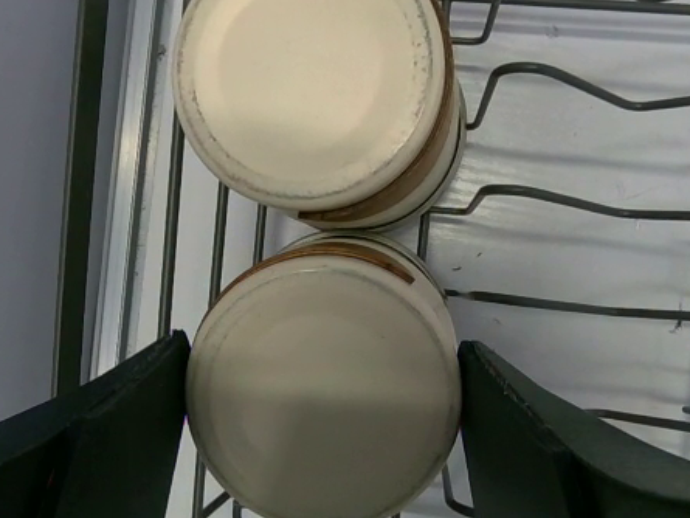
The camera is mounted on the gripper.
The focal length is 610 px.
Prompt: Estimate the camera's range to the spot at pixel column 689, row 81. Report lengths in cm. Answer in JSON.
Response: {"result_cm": 23.2}

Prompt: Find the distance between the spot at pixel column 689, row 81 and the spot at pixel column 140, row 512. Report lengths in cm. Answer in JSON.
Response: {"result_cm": 23.8}

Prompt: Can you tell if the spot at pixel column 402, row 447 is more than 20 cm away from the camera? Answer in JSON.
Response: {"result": false}

